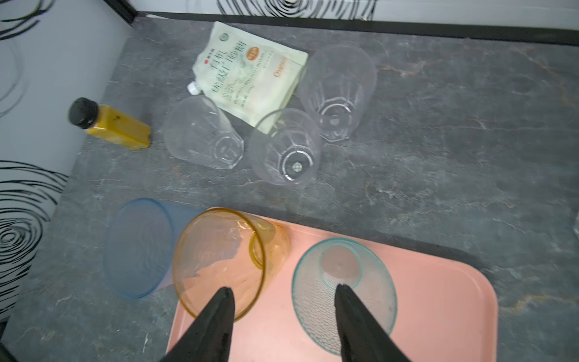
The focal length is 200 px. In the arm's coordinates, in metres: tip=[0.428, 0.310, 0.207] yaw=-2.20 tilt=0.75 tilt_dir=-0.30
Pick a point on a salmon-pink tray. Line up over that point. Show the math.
Salmon-pink tray: at (445, 327)
Going straight down, the gripper lands at: (308, 266)
Gap right in the picture ≈ 0.133 m
Gap up in the picture ≈ -0.072 m
Picture right, in the arm's axes = (cos(yaw), sin(yaw)) = (cos(-2.20), sin(-2.20)) = (-0.589, -0.808)
Picture up, in the arm's axes = (-sin(yaw), cos(yaw)) = (0.808, -0.589)
Move = gap right · picture right + gap up · picture up = 0.133 · (-0.589, -0.808) + (-0.072) · (0.808, -0.589) = (-0.137, -0.065) m
Target = tip + move = (0.428, 0.310) + (-0.137, -0.065) = (0.291, 0.245) m
Length of the move = √((-0.137)² + (-0.065)²) = 0.152 m
Already lined up (within 0.02 m)? 0.152 ≥ 0.02, so no
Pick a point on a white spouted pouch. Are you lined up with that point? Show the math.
White spouted pouch: at (246, 69)
Going straight down, the gripper lands at: (308, 266)
Gap right in the picture ≈ -0.115 m
Gap up in the picture ≈ 0.284 m
Picture right, in the arm's axes = (cos(yaw), sin(yaw)) = (cos(-2.20), sin(-2.20)) = (-0.589, -0.808)
Picture up, in the arm's axes = (-sin(yaw), cos(yaw)) = (0.808, -0.589)
Move = gap right · picture right + gap up · picture up = -0.115 · (-0.589, -0.808) + 0.284 · (0.808, -0.589) = (0.297, -0.074) m
Target = tip + move = (0.428, 0.310) + (0.297, -0.074) = (0.725, 0.236) m
Length of the move = √(0.297² + (-0.074)²) = 0.306 m
Lined up (within 0.02 m)? 0.306 ≥ 0.02, so no
